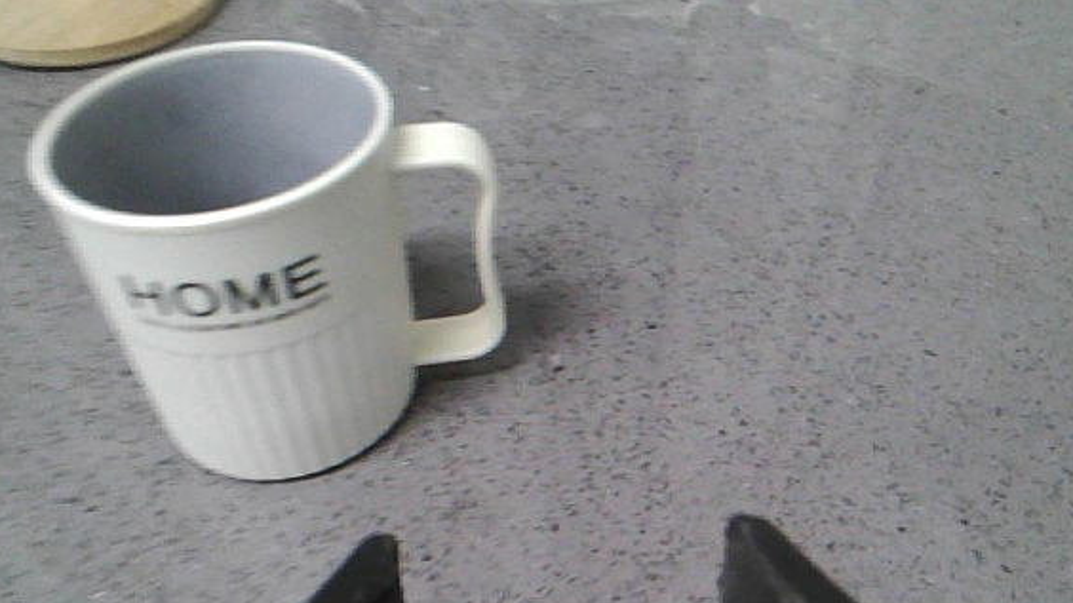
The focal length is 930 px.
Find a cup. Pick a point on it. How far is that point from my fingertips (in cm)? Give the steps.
Where the fingertips would meet: pixel (572, 596), depth ≈ 11.7 cm
Cup: pixel (214, 181), depth ≈ 26.3 cm
Ahead = object depth - fingertip depth = 26.3 - 11.7 = 14.6 cm
Right of the fingertips ≈ -10.0 cm
Down from the fingertips ≈ -7.7 cm
Distance = √(ahead² + right² + down²) = √(14.6² + (-10.0)² + (-7.7)²) = 19.3 cm
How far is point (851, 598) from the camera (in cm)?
9.2
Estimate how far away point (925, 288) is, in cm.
31.5
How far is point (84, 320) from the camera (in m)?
0.311
